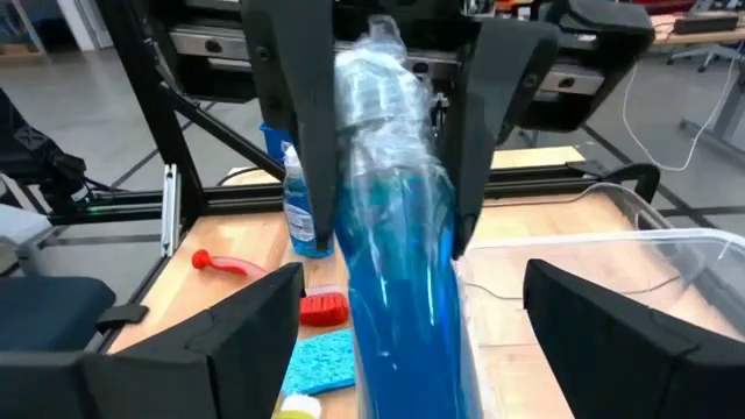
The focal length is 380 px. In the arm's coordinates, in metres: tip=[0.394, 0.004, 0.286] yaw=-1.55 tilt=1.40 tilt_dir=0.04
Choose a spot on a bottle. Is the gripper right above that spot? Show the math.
Bottle: pixel (296, 187)
Going straight down, the gripper lands at: (410, 274)
Offset right in the image ≈ -0.130 m
Offset up in the image ≈ 0.363 m
Image right, in the arm's axes = (cos(yaw), sin(yaw)) = (cos(-1.55), sin(-1.55)) = (0.021, -1.000)
Image up, in the arm's axes = (-sin(yaw), cos(yaw)) = (1.000, 0.021)
Move = offset right × image right + offset up × image up = -0.130 × (0.021, -1.000) + 0.363 × (1.000, 0.021) = (0.360, 0.138) m
Goal = tip + move = (0.394, 0.004) + (0.360, 0.138) = (0.754, 0.142) m
Length of the move = √(0.360² + 0.138²) = 0.386 m
Lined up (within 0.02 m)? 0.386 ≥ 0.02, so no
